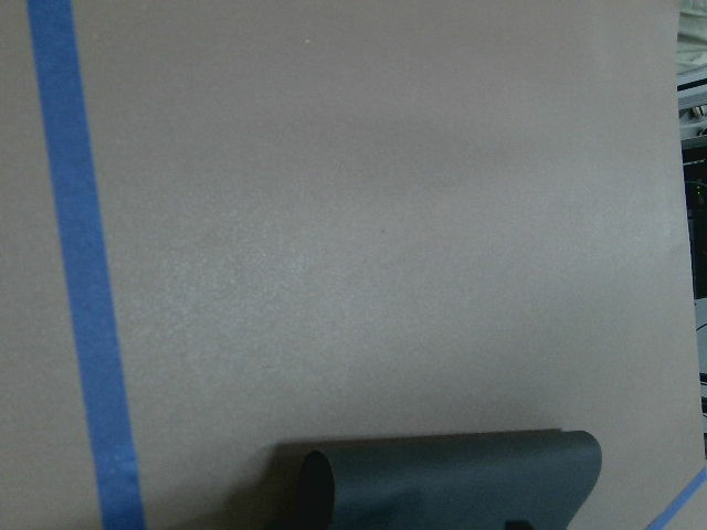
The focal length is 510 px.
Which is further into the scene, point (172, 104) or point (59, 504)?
point (172, 104)
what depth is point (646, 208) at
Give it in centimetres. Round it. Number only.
34
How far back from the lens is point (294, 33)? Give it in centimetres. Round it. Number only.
17
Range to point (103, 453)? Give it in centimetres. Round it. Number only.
13
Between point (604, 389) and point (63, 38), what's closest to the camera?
point (63, 38)
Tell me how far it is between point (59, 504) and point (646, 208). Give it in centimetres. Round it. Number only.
36
